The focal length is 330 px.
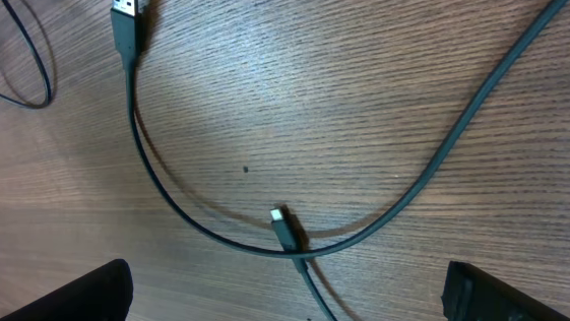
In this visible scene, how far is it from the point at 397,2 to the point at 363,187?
3.22 inches

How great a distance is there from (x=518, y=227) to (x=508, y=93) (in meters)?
0.056

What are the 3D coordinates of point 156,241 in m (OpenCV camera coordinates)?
(-0.102, 0.065, 0.267)

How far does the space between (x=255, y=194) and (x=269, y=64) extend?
76 mm

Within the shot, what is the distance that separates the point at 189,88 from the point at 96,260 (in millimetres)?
243

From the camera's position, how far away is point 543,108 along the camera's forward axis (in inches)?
4.45

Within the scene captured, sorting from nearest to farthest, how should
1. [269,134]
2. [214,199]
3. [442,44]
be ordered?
[442,44], [269,134], [214,199]

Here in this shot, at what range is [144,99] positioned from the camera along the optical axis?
0.210 meters

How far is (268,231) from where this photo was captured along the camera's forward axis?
201 millimetres

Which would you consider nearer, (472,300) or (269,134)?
(472,300)

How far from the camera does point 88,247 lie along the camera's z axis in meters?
0.331

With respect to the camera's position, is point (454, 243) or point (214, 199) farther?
point (214, 199)

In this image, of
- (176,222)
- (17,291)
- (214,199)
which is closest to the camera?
(214,199)

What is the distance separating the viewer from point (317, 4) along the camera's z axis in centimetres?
13.7

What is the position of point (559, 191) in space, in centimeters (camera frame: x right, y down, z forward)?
(10.3, 1.2, 12.0)

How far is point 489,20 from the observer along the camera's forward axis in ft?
0.365

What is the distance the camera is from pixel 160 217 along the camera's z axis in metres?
0.252

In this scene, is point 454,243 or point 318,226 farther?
point 318,226

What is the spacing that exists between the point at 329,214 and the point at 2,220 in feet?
1.502

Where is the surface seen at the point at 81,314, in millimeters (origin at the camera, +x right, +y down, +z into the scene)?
(-44, 34, 73)

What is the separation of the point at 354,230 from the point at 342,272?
0.101 feet

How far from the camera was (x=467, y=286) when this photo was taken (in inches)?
3.29

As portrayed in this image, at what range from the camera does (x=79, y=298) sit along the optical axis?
7.2 centimetres
